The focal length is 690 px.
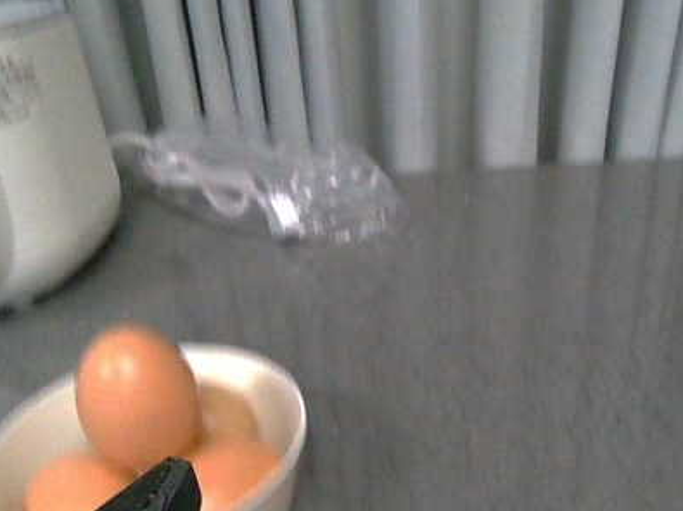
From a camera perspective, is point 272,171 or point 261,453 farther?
point 272,171

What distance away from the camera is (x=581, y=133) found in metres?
0.711

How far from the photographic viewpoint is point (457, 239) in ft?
2.243

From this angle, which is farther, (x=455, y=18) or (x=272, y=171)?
(x=455, y=18)

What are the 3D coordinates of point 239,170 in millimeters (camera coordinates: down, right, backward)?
(-76, -91, -649)

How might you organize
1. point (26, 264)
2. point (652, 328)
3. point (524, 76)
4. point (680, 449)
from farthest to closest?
point (524, 76)
point (652, 328)
point (26, 264)
point (680, 449)

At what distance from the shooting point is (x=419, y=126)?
0.713 meters

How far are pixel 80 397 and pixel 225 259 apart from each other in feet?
1.201

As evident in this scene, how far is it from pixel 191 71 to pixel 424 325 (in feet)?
1.192

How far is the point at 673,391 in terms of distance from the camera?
416 millimetres

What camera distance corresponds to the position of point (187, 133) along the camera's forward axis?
69.0 centimetres

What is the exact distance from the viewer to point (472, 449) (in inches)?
14.94

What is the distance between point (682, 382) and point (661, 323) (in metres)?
0.084

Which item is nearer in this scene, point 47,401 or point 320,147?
point 47,401

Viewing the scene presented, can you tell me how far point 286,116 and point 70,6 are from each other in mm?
216

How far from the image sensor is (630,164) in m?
0.822

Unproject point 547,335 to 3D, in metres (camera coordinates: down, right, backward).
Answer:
(0.059, 0.153, -0.496)

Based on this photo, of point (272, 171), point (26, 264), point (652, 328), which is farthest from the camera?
point (272, 171)

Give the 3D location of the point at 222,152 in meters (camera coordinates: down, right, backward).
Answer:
(-0.094, -0.109, -0.667)

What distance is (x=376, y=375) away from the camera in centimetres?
46.3

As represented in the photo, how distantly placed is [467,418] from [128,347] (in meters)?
0.212

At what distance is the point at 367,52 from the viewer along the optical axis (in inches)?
27.82

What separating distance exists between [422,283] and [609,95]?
0.306 meters
